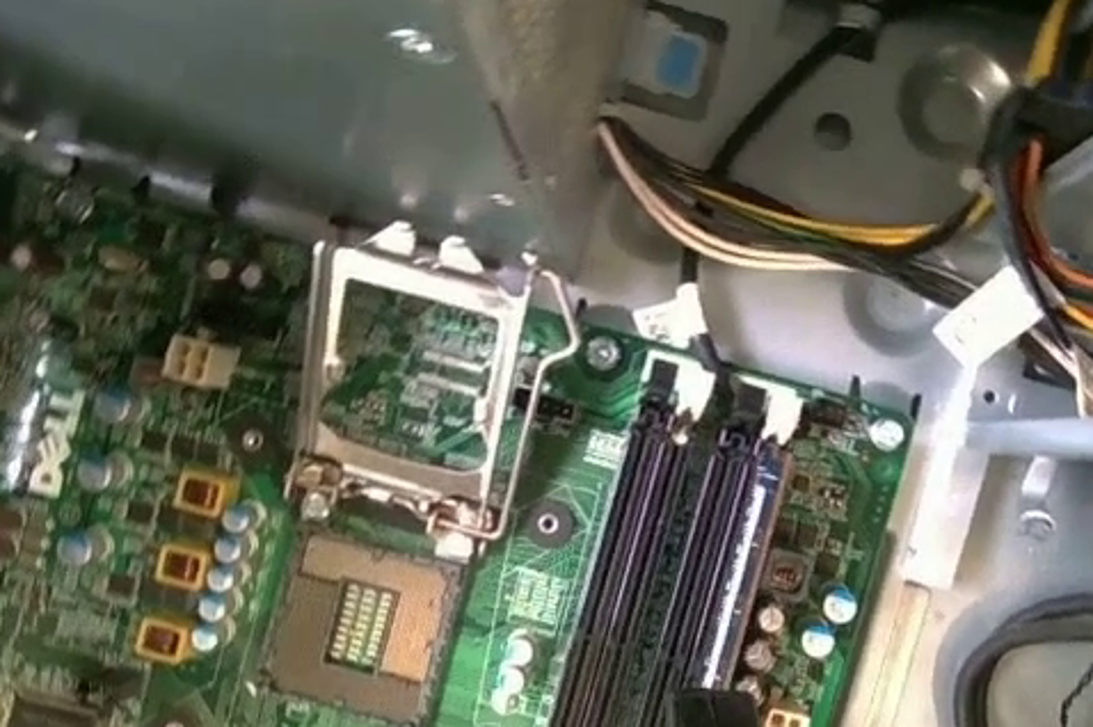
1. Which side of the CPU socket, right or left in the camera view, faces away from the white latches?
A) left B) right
A
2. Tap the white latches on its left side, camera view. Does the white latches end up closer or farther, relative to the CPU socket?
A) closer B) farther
B
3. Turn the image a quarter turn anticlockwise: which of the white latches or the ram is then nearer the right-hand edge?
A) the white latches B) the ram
B
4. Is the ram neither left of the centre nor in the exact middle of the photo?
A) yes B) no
A
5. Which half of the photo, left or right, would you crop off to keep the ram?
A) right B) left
B
